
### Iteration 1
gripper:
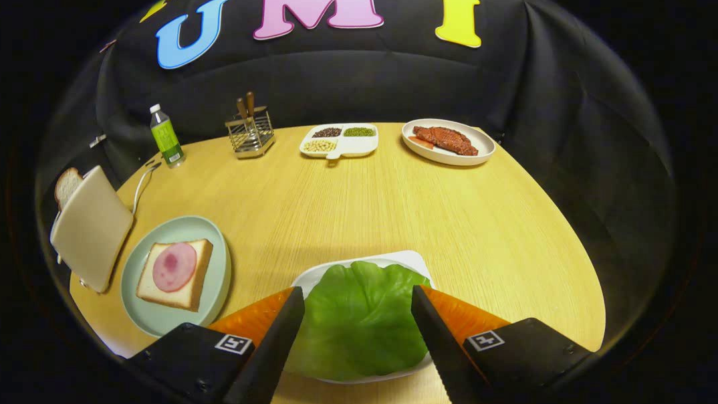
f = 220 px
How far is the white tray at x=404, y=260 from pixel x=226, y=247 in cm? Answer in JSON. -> {"estimate_cm": 19.8}

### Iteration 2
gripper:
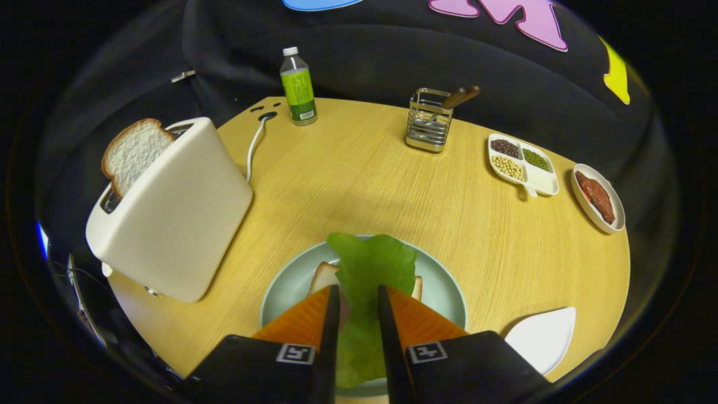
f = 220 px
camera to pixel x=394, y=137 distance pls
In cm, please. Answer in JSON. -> {"estimate_cm": 42.1}
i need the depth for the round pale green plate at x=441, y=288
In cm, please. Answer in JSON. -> {"estimate_cm": 20.2}
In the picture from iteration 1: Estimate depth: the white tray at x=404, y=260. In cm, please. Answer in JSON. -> {"estimate_cm": 21.1}

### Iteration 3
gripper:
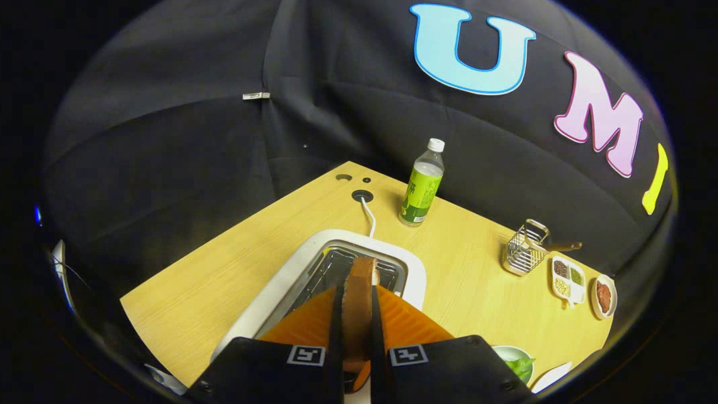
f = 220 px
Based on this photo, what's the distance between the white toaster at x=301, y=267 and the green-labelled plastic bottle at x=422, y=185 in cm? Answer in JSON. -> {"estimate_cm": 32.0}
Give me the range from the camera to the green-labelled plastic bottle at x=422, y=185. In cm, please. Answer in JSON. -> {"estimate_cm": 42.1}
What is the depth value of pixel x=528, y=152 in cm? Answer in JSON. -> {"estimate_cm": 42.9}

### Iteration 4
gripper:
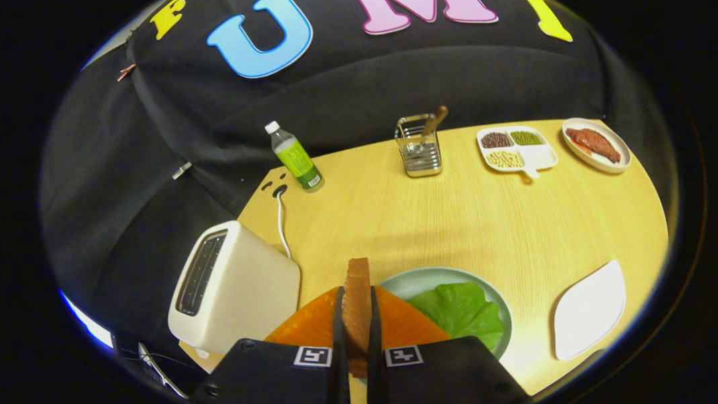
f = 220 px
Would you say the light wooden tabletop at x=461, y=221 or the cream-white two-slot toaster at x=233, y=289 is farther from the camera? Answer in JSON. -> {"estimate": "light wooden tabletop"}
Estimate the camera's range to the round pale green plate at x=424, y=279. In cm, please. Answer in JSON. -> {"estimate_cm": 25.5}
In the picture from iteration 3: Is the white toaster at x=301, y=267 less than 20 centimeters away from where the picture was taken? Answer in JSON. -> {"estimate": true}
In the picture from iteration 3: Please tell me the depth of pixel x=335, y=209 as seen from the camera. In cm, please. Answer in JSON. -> {"estimate_cm": 50.4}
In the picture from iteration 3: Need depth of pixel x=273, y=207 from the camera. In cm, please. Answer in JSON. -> {"estimate_cm": 48.2}
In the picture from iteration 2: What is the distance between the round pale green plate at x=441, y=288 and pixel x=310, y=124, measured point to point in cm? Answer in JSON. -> {"estimate_cm": 45.9}
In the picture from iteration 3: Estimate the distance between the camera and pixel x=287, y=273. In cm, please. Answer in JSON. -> {"estimate_cm": 16.3}
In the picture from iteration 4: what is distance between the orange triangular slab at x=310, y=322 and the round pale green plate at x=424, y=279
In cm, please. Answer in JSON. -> {"estimate_cm": 20.1}
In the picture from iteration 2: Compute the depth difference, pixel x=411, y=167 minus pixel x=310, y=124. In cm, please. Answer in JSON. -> {"estimate_cm": -12.0}
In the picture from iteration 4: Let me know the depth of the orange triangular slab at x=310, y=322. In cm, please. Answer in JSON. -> {"estimate_cm": 9.2}
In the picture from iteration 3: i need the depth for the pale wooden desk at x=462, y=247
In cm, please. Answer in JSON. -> {"estimate_cm": 43.8}
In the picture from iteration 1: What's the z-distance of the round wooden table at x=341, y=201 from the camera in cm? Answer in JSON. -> {"estimate_cm": 30.9}
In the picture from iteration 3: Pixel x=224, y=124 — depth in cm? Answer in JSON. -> {"estimate_cm": 56.1}
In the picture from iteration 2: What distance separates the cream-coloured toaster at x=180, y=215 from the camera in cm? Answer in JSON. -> {"estimate_cm": 16.7}
